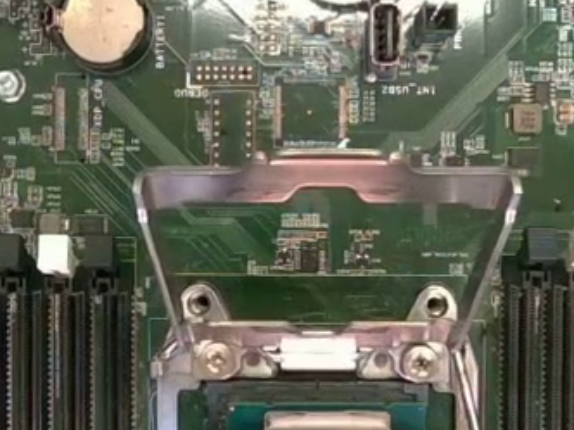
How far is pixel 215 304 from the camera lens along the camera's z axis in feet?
0.53

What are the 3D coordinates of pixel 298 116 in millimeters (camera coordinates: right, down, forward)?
(3, -23, 164)

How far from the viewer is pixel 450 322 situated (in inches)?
6.36

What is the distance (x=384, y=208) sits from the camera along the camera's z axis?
164 mm

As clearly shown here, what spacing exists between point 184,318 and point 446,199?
0.222 feet

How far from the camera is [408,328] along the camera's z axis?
16.0 cm

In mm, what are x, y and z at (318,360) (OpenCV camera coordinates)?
(7, 34, 158)

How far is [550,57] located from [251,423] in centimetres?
11.1

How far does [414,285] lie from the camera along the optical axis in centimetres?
16.3

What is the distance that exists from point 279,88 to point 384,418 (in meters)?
0.08

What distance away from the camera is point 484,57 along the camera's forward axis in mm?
164

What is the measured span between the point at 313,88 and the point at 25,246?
0.07 meters

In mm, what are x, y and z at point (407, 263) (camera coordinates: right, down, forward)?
(28, 12, 163)

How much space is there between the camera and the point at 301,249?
6.42 inches

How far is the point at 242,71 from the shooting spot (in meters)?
0.16

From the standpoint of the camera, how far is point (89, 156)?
0.16m

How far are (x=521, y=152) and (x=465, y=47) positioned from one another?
2.8 centimetres

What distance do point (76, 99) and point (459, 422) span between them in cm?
11.9
